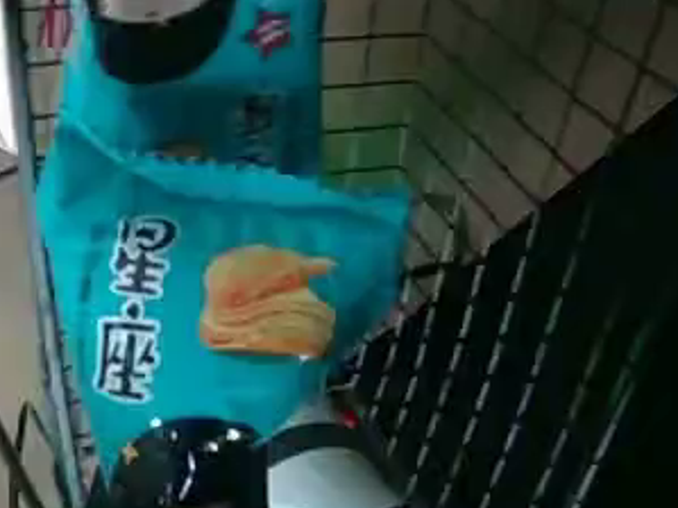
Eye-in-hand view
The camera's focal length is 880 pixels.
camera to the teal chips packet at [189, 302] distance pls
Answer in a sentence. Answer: The teal chips packet at [189, 302] appears at a camera distance of 12.7 cm.
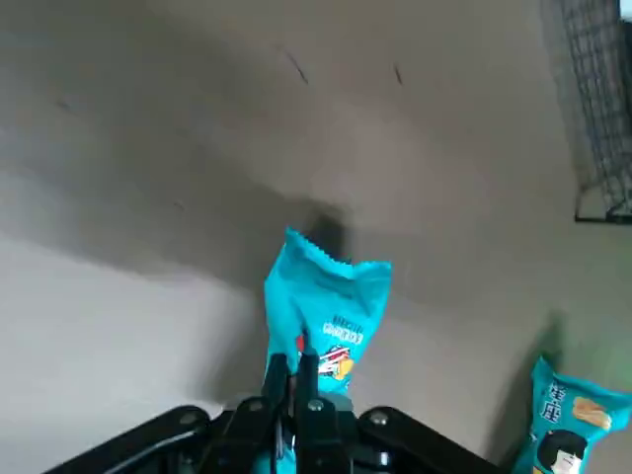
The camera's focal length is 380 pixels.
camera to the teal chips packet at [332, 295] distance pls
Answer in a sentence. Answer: The teal chips packet at [332, 295] appears at a camera distance of 15.7 cm.
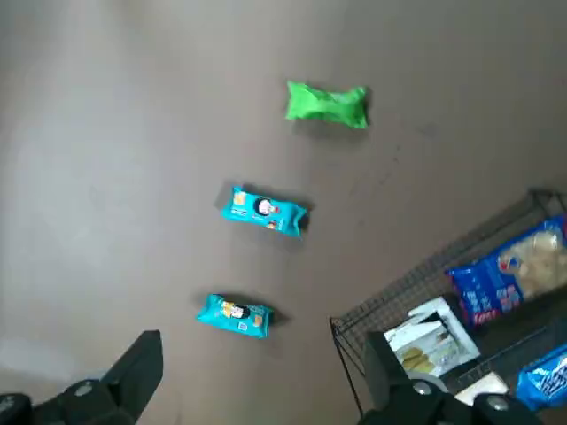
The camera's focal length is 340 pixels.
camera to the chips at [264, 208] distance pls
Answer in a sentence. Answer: The chips at [264, 208] appears at a camera distance of 54.3 cm.
